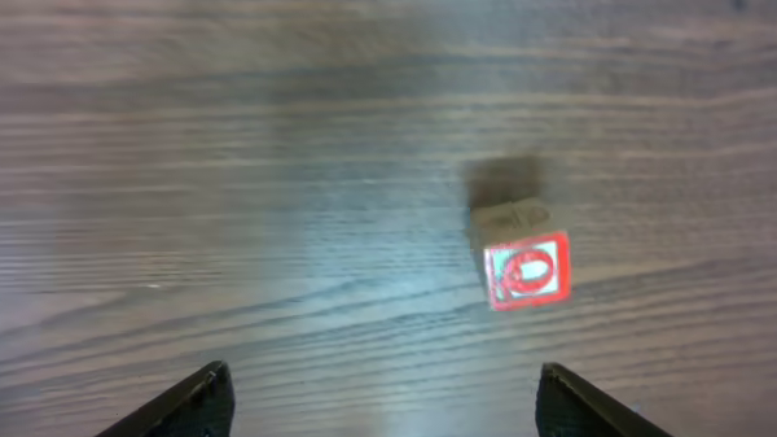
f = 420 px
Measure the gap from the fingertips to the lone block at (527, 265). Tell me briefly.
I'd put it at 80 mm.
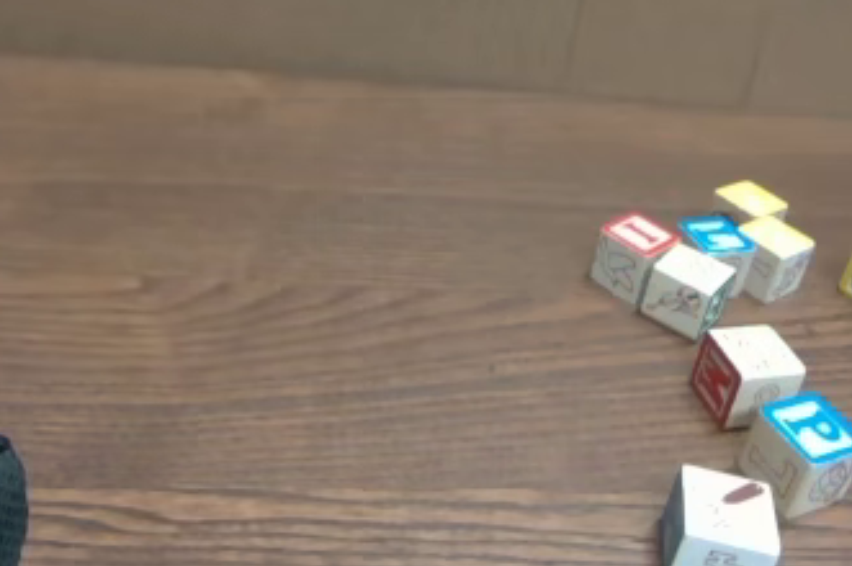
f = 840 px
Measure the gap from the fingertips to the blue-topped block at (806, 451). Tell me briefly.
I'd put it at 247 mm.
